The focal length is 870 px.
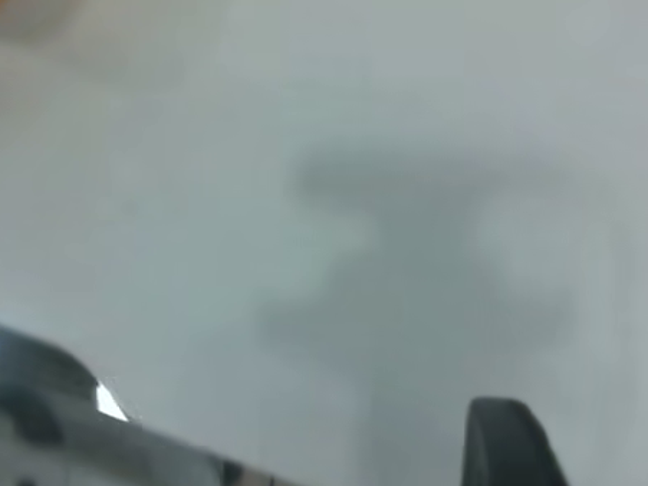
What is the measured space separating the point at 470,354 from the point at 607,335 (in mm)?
73

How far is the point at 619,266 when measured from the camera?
47.9 centimetres

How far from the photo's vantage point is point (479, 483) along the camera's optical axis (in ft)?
0.348

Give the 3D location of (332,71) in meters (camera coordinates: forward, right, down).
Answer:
(0.459, 0.004, -0.090)

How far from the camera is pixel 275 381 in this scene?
472 millimetres

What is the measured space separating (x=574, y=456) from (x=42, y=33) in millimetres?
361

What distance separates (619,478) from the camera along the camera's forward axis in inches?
19.19

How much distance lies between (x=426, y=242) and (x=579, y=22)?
138mm

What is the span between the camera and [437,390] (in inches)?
18.82

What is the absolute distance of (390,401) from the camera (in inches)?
18.78

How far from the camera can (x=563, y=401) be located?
0.483 m

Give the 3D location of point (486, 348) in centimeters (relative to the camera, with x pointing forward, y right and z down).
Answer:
(47.8, 8.7, 5.7)

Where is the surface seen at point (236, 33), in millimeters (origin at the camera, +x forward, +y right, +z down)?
(454, -46, -109)

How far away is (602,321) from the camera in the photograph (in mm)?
481

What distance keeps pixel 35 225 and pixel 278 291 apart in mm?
134

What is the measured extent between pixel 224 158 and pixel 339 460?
175 millimetres

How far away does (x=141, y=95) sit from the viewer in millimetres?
454

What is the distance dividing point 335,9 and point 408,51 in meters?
0.044
